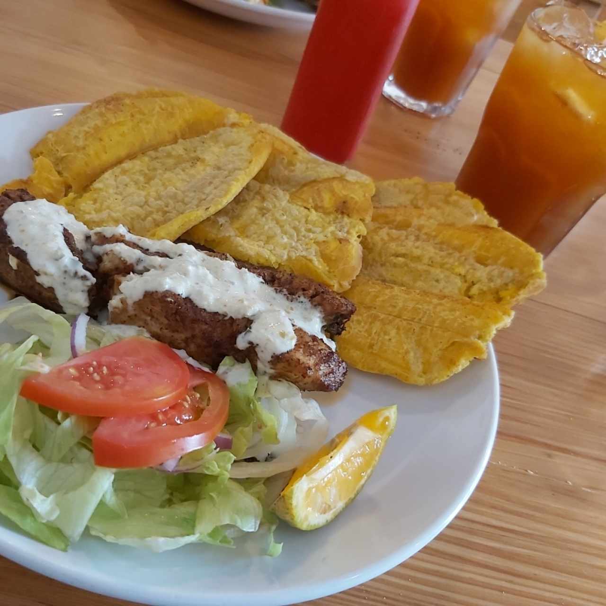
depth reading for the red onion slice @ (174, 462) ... 36cm
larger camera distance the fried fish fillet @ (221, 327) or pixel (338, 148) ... pixel (338, 148)
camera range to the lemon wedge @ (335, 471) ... 37cm
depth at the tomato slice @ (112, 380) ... 36cm
